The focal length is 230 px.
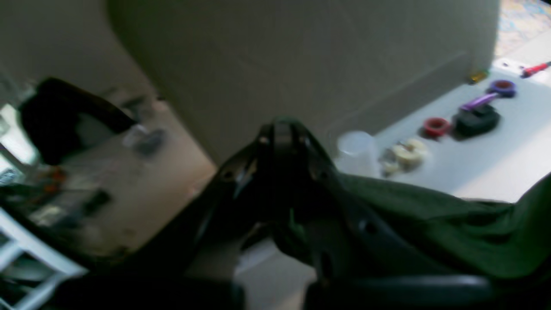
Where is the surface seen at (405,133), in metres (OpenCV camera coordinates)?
(0.304, -0.058, 0.565)

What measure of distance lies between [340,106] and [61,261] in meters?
0.53

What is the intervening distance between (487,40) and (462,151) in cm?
30.0

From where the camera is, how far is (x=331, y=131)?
0.52 meters

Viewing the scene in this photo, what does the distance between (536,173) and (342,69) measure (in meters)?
0.38

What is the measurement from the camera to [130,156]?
3.454ft

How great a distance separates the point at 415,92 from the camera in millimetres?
552

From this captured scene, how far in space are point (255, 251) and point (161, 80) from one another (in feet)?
1.20

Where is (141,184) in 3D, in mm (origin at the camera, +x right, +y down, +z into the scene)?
(-509, 99, 856)

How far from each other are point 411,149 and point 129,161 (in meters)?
1.08

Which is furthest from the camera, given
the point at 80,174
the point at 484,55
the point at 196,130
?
the point at 80,174

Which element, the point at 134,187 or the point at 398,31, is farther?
the point at 134,187

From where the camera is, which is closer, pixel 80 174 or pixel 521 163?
pixel 521 163

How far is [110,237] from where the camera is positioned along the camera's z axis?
71.2 centimetres

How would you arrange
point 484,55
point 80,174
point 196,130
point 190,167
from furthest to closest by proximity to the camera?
point 80,174 → point 190,167 → point 484,55 → point 196,130

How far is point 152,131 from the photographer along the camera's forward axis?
3.812ft

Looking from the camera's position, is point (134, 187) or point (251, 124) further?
point (134, 187)

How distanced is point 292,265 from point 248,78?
35.0cm

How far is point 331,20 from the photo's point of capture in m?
0.40

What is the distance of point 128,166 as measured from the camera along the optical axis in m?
0.99

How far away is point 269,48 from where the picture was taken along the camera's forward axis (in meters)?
0.38

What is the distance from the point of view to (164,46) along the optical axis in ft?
1.07

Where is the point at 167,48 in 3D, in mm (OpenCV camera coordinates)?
(-159, -154, 330)
